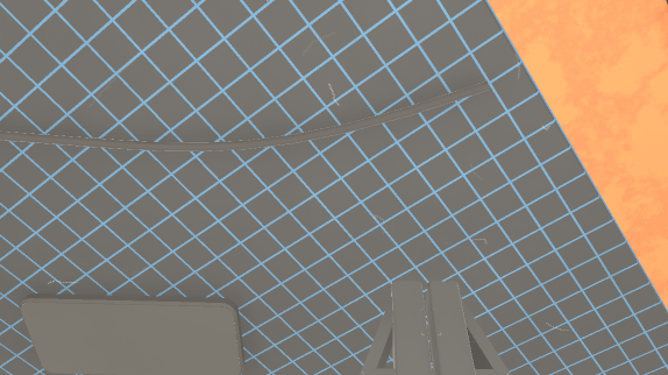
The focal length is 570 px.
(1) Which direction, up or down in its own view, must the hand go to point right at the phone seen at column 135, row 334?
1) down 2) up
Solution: 1
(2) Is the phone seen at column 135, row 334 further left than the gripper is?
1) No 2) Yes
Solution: 2
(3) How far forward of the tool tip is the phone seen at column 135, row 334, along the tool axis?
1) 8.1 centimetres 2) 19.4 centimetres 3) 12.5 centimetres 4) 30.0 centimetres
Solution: 2
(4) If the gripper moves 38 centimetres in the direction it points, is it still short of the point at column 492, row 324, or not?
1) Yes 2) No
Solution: 2
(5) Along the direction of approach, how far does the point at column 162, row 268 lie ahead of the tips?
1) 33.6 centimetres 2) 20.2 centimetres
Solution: 2
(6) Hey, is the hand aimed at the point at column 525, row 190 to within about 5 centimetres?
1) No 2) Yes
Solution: 1
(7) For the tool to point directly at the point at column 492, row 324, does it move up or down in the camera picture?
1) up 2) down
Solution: 2
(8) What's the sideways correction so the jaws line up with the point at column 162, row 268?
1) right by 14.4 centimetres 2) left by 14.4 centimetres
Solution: 2
